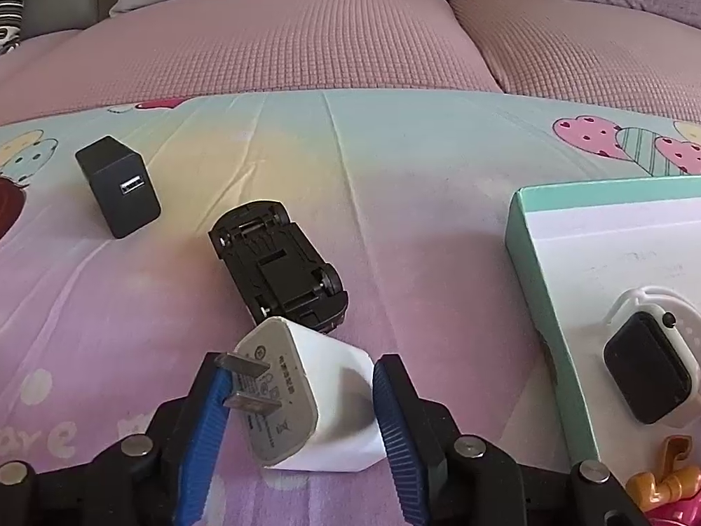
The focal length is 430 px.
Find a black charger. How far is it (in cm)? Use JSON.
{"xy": [119, 196], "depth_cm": 21.1}
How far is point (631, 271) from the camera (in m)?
0.15
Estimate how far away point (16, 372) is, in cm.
16.8
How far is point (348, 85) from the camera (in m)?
0.36
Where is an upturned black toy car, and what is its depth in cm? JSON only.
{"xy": [280, 273], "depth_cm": 16.0}
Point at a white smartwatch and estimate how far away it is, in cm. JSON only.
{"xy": [648, 364], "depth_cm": 10.5}
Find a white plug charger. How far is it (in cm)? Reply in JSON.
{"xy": [308, 406], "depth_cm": 10.1}
